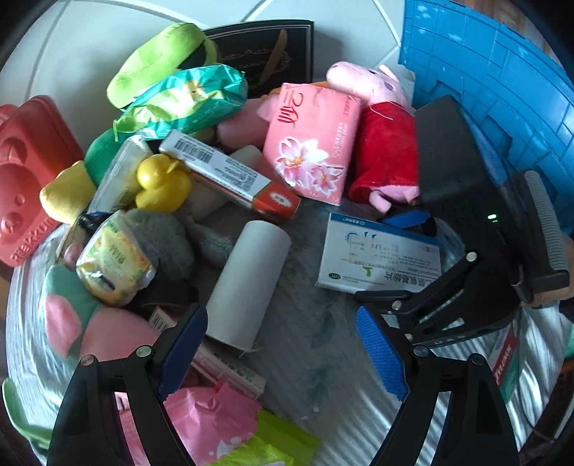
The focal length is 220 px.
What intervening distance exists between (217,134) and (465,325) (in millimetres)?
314

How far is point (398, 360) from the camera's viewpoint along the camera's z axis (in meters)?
0.066

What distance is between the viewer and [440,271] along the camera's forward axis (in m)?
0.178

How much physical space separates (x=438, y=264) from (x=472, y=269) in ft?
0.289

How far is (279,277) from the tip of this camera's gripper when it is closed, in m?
0.070

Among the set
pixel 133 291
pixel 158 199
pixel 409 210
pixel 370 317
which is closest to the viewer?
pixel 370 317

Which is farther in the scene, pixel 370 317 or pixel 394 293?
pixel 394 293

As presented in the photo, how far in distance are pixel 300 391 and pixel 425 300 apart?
0.118m

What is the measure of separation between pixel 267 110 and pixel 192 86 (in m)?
0.107

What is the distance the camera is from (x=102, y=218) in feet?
0.459

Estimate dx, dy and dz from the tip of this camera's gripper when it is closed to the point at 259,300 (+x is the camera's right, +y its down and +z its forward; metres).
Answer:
(-0.018, 0.007, 0.033)

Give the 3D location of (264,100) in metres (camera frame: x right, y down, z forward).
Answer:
(-0.023, -0.184, 0.237)

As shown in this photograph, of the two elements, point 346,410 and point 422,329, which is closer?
point 422,329

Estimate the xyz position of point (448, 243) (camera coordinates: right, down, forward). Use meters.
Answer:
(0.195, -0.002, 0.207)

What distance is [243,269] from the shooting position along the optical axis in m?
0.164

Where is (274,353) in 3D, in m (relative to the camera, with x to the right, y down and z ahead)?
(-0.007, 0.090, 0.167)

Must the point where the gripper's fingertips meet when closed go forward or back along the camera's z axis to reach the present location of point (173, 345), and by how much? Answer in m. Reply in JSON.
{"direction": "back", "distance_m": 0.056}

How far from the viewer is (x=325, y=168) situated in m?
0.187

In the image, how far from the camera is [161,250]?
0.493 ft

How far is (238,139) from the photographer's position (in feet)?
0.817

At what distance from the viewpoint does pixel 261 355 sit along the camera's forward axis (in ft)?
0.547

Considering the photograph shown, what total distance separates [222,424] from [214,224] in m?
0.190

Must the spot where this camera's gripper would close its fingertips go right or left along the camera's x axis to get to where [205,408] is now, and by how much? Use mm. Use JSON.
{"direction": "left", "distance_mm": 43}

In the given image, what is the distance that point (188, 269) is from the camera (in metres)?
0.171

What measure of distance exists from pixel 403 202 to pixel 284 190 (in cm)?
12.0

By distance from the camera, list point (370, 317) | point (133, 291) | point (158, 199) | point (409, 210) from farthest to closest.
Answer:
point (409, 210) > point (158, 199) > point (133, 291) > point (370, 317)
